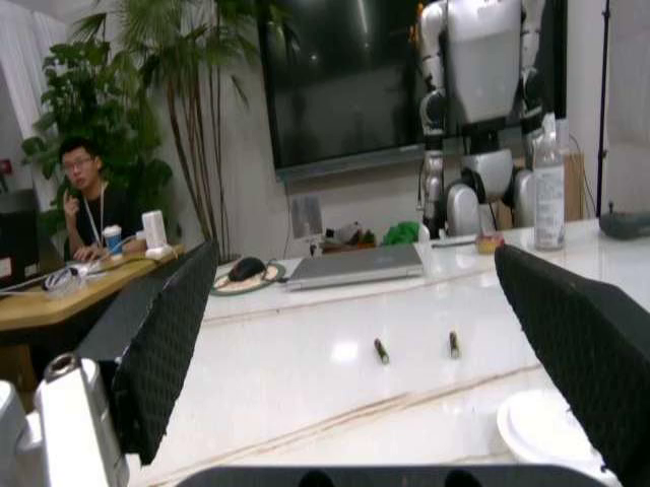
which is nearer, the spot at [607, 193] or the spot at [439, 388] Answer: the spot at [439, 388]
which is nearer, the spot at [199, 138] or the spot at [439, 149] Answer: the spot at [439, 149]
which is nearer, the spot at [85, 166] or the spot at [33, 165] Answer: the spot at [85, 166]
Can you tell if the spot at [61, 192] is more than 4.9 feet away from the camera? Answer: yes
